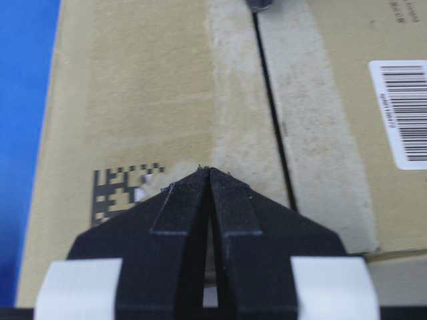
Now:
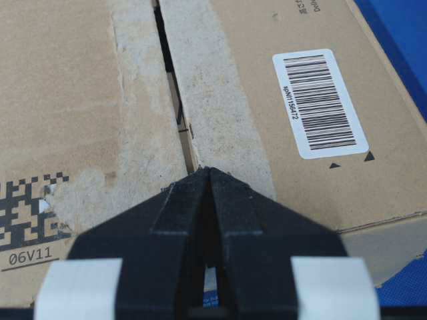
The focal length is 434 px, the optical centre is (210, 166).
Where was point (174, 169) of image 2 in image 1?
[269, 167]
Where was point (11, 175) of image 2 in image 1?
[109, 163]
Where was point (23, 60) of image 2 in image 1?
[121, 51]
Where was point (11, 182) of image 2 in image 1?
[110, 169]
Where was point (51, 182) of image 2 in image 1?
[147, 172]
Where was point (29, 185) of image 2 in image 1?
[127, 173]
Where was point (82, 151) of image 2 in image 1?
[178, 144]
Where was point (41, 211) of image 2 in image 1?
[137, 200]
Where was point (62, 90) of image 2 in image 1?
[159, 82]
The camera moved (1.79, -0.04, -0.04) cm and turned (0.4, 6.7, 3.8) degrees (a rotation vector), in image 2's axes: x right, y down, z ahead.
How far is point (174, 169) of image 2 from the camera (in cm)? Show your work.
Match in image 1: (269, 167)
Lens distortion: small
With the camera's turn undone = (269, 167) rotated by (-0.4, -6.7, -3.8) degrees = (218, 168)
Disparity in x = 218 - 174 = 44 px
Pixels from centre = 218 - 210 = 8 px
Depth = (focal length * move right - pixels from centre * move ahead) / disparity = (434 * 1.79 - 8 * (-0.04)) / 44 = (776.86 - (-0.32)) / 44 = 777.18 / 44 = 17.7 cm
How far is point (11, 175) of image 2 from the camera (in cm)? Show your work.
Match in image 1: (109, 163)
Lens distortion: small
With the camera's turn undone = (109, 163) rotated by (-0.4, -6.7, -3.8) degrees = (54, 175)
Disparity in x = 54 - 11 = 43 px
Pixels from centre = 54 - 210 = -156 px
Depth = (focal length * move right - pixels from centre * move ahead) / disparity = (434 * 1.79 - (-156) * (-0.04)) / 43 = (776.86 - 6.24) / 43 = 770.62 / 43 = 17.9 cm
